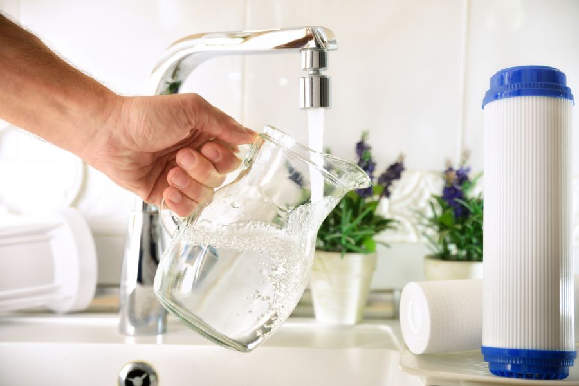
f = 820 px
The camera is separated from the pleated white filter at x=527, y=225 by 0.66 m.
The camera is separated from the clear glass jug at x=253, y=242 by 0.65 m.
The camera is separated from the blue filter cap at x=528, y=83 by 0.66 m.
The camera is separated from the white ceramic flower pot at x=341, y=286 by 0.94 m.
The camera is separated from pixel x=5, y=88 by 0.76 m.
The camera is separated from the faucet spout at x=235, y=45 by 0.80 m.
